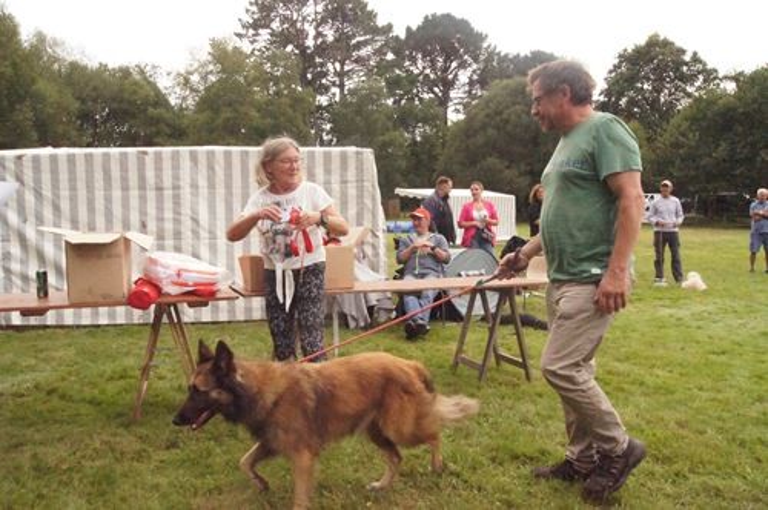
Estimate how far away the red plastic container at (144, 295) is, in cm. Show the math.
Endpoints: (148, 279), (134, 308)
Real size ~ 21.2 cm
Apparent size = sqrt((148 - 134)**2 + (308 - 279)**2) = 32 px
Focal length ~ 670 px
Distance from the camera = focal length * real size / apparent size = 670 * 21.2 / 32 = 443.9 cm
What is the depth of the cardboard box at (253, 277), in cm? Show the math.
Endpoints: (250, 254), (254, 295)
Real size ~ 30.0 cm
Apparent size = sqrt((254 - 250)**2 + (295 - 254)**2) = 41 px
Distance from the camera = focal length * real size / apparent size = 670 * 30.0 / 41 = 490.2 cm
